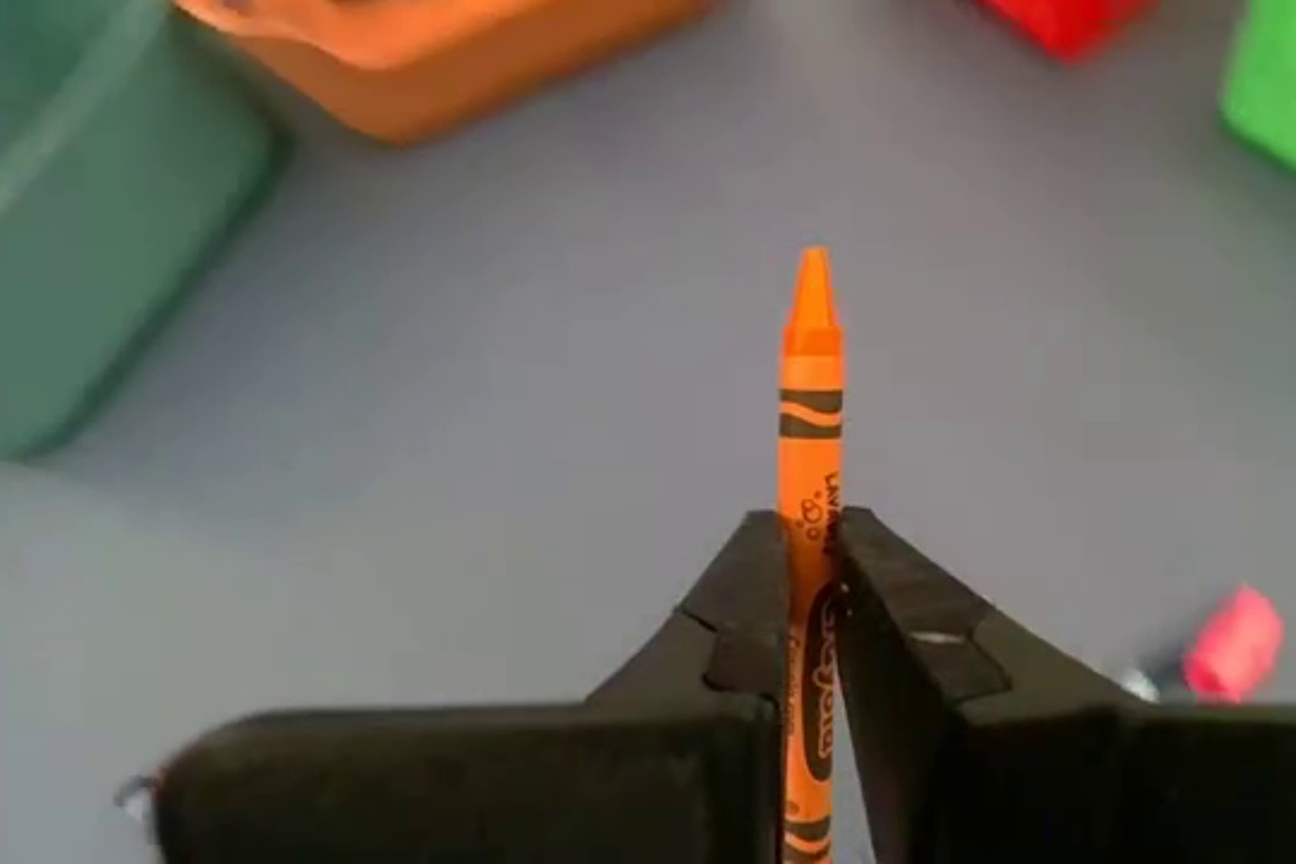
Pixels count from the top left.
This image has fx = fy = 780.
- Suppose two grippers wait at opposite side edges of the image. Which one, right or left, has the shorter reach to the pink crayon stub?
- Right
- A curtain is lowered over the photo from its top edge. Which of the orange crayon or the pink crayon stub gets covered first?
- The orange crayon
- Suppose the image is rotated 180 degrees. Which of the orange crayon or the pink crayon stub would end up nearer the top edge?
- The pink crayon stub
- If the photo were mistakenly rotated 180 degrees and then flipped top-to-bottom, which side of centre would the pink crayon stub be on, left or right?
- Left
